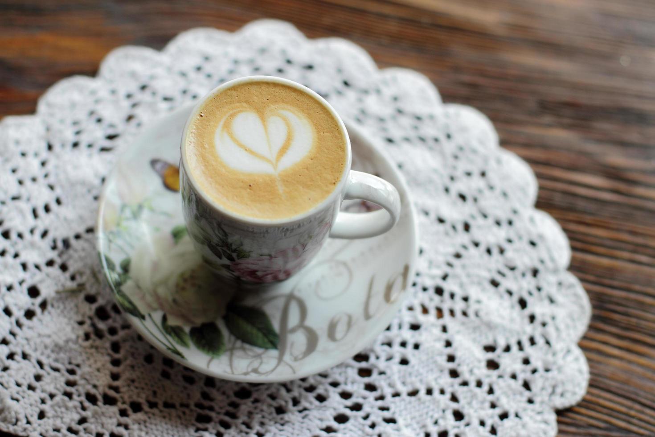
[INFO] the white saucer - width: 5.3 inches
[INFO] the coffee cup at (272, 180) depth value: 12.7 inches
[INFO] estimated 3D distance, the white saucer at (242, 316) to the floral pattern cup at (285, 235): 2.2 inches
